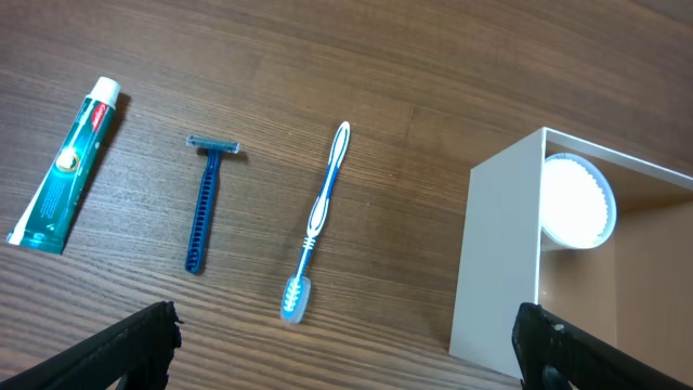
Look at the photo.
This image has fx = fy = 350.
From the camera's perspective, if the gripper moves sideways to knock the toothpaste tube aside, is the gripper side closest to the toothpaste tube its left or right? left
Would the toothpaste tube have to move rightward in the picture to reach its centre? yes
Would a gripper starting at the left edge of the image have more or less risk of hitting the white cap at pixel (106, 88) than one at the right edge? more
